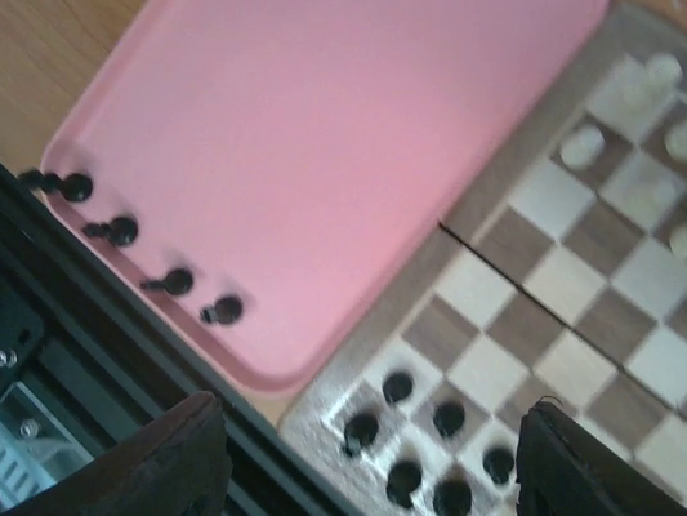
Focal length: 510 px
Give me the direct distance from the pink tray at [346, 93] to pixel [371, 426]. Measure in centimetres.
18.5

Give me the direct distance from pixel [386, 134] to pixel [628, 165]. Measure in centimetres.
12.7

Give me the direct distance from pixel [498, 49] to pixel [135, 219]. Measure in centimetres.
23.9

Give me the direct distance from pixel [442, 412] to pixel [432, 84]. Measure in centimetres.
17.7

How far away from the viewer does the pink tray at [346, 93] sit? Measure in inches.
11.5

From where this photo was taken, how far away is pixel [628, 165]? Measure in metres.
0.236

